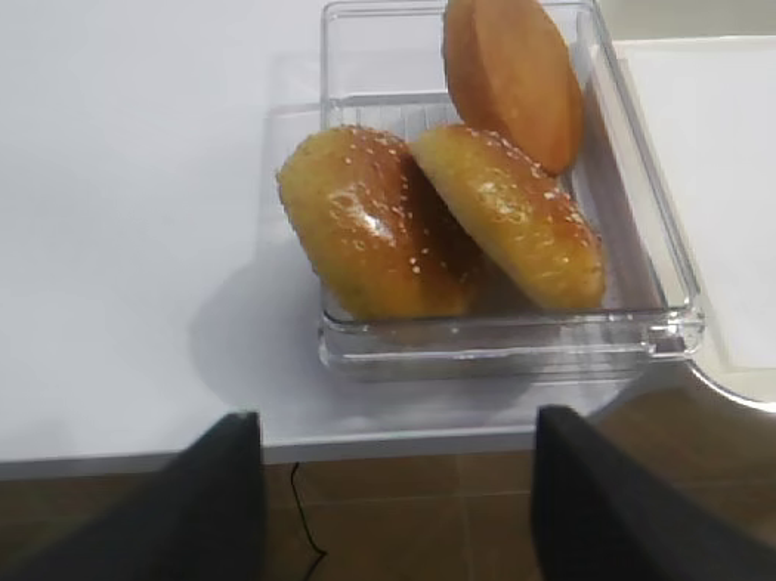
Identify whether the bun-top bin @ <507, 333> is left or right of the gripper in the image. Right.
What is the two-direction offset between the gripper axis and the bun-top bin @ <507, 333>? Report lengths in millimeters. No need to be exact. Right: 43 millimetres and down: 29 millimetres.
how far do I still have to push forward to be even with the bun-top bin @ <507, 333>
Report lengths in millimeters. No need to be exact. 138 millimetres.
